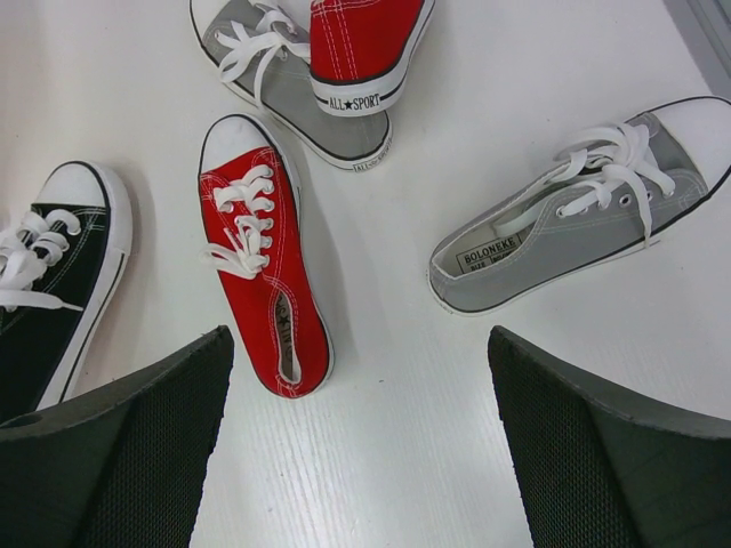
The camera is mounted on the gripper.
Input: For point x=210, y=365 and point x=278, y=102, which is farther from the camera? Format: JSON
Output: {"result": "point x=278, y=102"}
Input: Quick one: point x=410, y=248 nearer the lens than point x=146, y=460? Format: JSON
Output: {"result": false}
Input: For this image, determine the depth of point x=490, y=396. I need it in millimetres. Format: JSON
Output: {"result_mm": 338}
